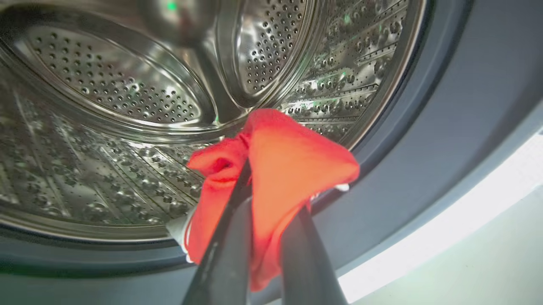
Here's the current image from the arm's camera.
How far does the camera sit from the surface at (466,185)?
Approximately 0.137 m.

How far does the camera sit from the surface at (171,279)?
Approximately 0.176 m.

How far does the camera sit from the surface at (329,200)?
Approximately 0.222 m.

